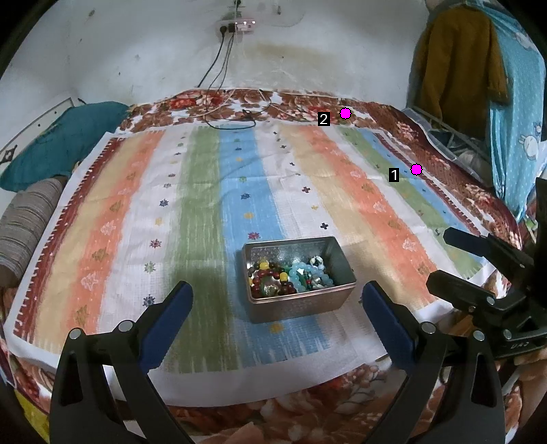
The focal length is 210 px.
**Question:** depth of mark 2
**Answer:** 0.944 meters

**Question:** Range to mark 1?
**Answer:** 0.721 meters

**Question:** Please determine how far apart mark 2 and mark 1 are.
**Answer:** 0.475 meters

